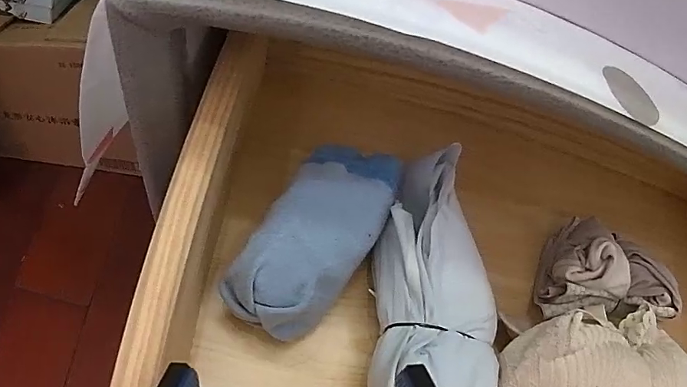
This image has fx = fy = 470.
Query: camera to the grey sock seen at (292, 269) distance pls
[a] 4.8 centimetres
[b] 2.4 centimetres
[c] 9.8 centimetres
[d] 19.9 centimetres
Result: d
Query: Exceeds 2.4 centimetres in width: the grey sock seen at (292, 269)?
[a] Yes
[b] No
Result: a
